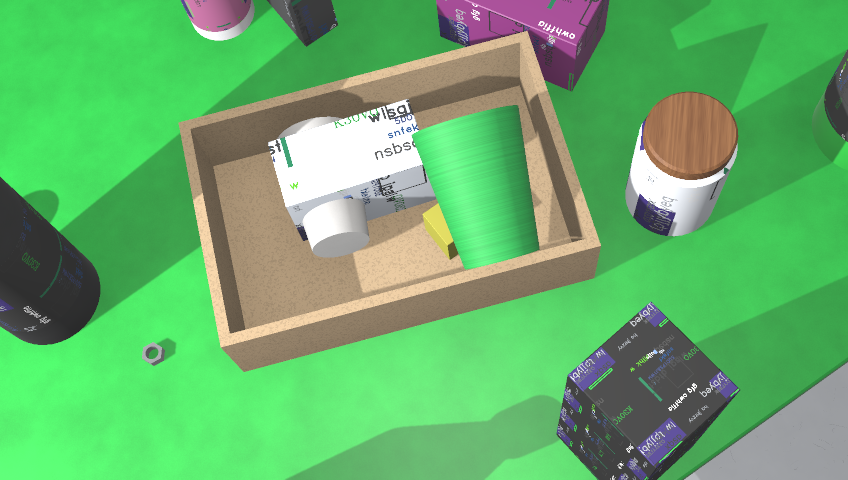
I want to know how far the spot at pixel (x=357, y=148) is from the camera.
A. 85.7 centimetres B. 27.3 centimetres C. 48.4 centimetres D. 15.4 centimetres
A

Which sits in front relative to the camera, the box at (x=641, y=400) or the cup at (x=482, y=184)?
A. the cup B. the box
B

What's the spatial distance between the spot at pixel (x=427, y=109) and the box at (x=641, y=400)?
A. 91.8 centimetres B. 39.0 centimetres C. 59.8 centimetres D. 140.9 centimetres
B

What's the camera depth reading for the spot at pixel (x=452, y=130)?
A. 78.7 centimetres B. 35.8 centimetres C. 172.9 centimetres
A

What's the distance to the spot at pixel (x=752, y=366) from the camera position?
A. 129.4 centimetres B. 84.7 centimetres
B

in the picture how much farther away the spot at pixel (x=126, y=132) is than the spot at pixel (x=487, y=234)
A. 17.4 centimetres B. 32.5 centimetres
A

